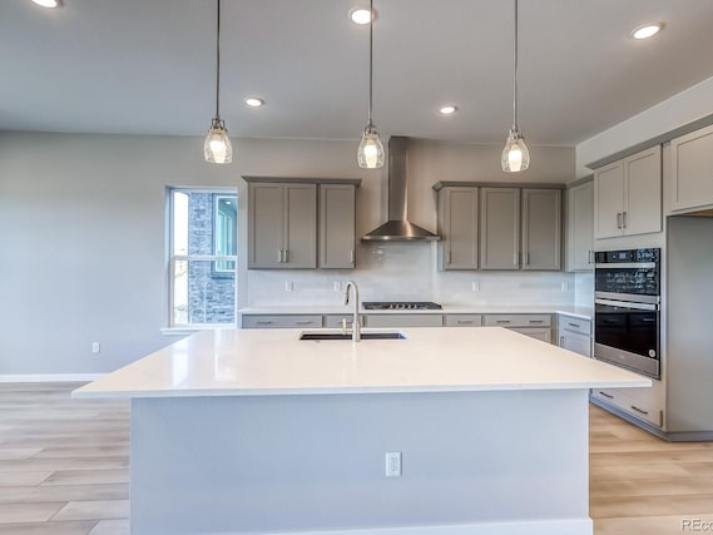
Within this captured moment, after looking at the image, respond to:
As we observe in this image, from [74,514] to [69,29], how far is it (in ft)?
9.22

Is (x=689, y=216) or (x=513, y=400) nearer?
(x=513, y=400)

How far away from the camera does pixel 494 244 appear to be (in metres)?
4.50

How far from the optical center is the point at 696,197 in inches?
108

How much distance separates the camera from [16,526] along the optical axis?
2.04 metres

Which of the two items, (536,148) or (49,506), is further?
(536,148)

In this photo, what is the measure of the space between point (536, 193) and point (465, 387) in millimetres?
3579

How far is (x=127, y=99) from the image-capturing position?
362 cm

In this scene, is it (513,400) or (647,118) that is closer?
(513,400)

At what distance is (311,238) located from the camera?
4353mm

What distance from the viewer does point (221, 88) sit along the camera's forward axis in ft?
11.0

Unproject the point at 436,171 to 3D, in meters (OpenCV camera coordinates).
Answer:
(0.94, -1.12, 4.78)

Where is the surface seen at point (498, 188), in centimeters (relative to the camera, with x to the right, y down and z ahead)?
(155, -86, 448)

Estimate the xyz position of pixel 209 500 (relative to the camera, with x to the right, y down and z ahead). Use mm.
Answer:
(-643, 1023, 1807)

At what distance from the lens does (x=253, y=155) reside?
4.66m

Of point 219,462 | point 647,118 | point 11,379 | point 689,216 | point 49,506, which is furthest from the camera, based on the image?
point 11,379

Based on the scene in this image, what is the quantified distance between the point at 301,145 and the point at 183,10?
2.36 metres

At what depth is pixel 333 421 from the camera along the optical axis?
6.08ft

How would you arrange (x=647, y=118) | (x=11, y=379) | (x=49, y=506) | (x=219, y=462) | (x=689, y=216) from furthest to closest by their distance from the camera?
(x=11, y=379) → (x=647, y=118) → (x=689, y=216) → (x=49, y=506) → (x=219, y=462)

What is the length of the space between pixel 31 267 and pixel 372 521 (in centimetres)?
465

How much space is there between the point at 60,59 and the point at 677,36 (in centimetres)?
413

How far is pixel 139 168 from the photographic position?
461 centimetres

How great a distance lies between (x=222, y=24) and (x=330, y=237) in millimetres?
2278
